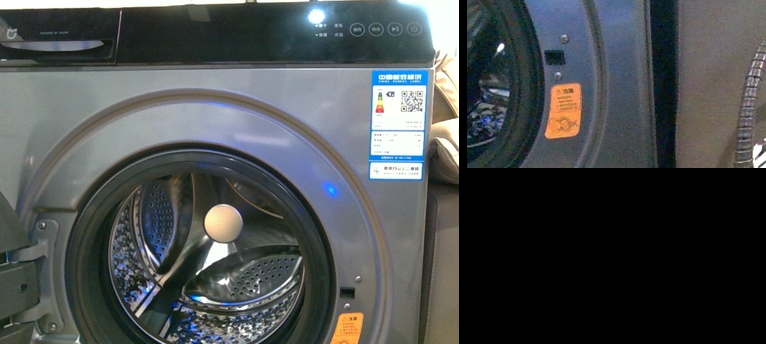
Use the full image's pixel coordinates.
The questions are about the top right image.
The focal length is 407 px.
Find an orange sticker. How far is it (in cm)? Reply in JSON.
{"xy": [564, 112], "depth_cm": 41.9}
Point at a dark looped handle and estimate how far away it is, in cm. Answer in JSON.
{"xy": [749, 112], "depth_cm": 27.0}
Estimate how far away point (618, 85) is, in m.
0.39
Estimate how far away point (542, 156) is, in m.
0.45
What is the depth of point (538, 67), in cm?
39.9
